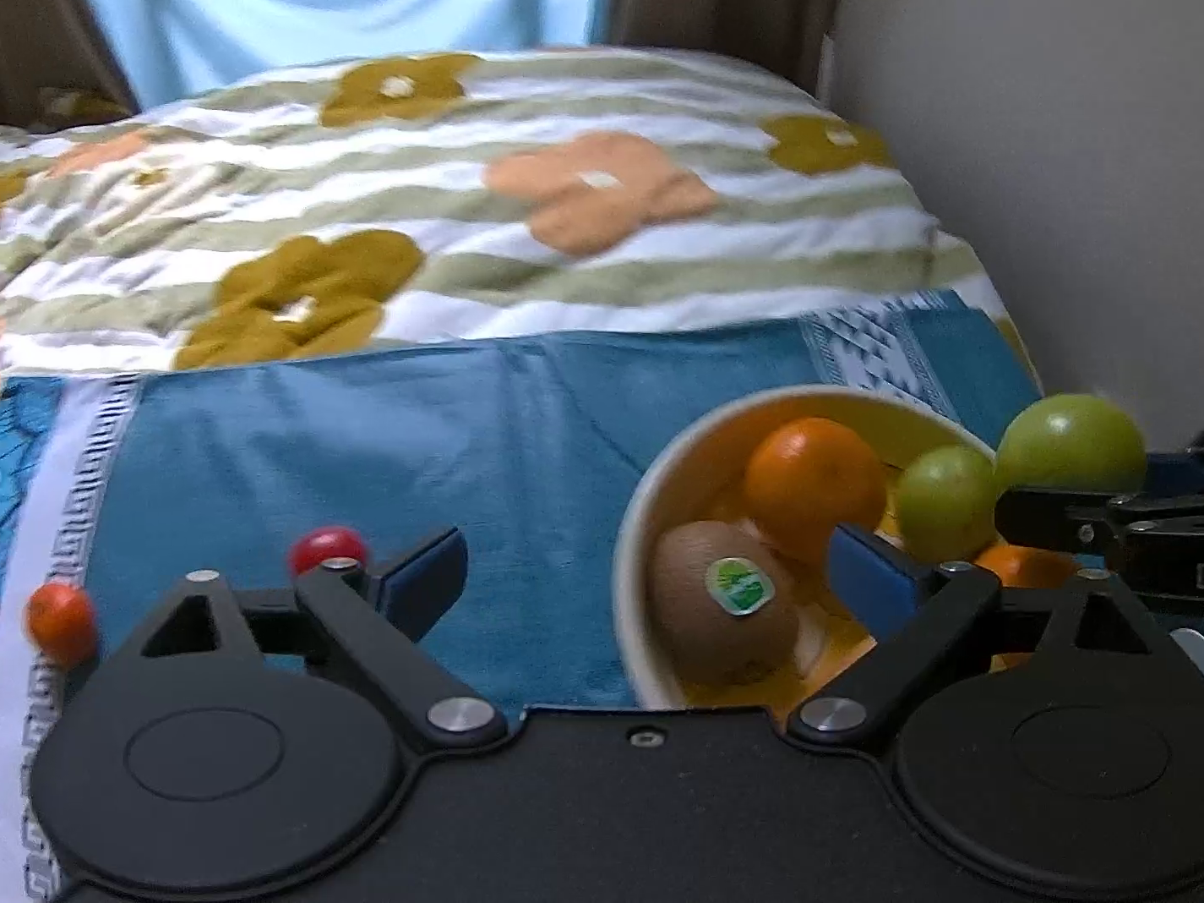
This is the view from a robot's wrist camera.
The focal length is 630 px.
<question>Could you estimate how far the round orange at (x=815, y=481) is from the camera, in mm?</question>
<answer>231</answer>
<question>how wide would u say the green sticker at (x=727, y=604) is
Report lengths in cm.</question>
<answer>2</answer>
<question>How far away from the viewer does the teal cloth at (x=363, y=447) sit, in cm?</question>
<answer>27</answer>
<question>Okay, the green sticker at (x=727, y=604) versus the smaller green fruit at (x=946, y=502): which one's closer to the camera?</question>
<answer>green sticker</answer>
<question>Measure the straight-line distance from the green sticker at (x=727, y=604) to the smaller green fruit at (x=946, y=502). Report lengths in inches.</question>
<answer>4</answer>
